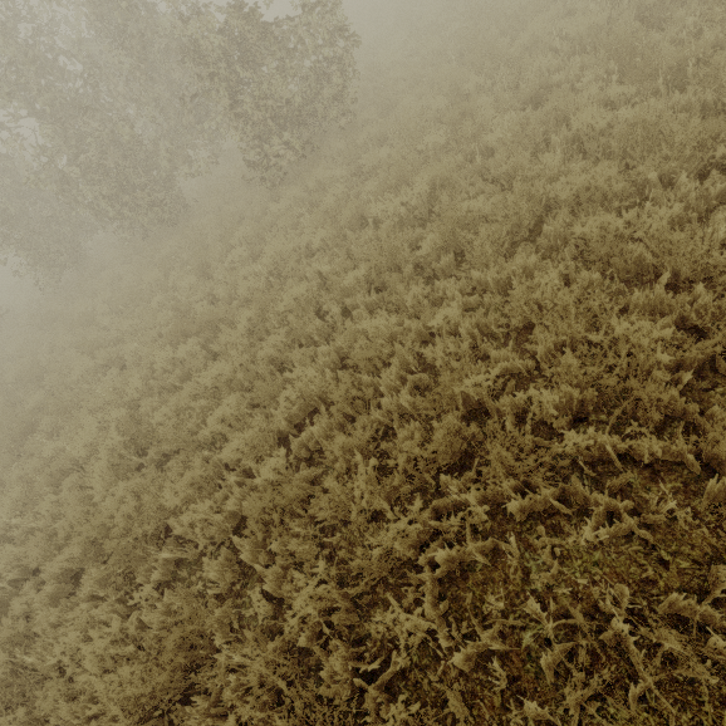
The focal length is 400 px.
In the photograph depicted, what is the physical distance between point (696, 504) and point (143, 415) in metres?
7.42

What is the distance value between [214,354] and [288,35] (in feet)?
25.6

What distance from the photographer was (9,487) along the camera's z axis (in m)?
7.33

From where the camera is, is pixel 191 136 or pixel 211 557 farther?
pixel 191 136

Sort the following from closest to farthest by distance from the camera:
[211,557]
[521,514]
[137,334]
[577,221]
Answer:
[521,514], [211,557], [577,221], [137,334]

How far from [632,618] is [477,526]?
1.12m

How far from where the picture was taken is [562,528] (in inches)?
133

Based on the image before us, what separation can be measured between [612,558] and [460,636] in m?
1.32

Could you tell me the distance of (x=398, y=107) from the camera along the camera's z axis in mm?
9817

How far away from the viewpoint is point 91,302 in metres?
11.7

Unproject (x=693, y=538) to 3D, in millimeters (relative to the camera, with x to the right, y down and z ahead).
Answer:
(2423, 1291, 2985)

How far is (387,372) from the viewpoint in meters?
4.84

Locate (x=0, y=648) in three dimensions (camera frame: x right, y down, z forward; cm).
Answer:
(-437, 345, 462)

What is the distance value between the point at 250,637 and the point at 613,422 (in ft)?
12.0

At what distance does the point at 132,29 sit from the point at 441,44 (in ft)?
25.7

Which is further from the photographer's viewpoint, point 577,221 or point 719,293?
point 577,221

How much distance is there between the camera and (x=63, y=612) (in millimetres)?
5078

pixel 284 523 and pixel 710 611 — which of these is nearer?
pixel 710 611

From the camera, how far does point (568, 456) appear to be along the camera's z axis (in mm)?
3709

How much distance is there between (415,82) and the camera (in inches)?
418

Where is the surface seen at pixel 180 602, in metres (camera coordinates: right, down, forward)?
(-1.97, 2.57, 4.18)

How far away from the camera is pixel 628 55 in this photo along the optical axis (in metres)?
6.46

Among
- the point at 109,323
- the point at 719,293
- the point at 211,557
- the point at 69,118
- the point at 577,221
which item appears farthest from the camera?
the point at 69,118
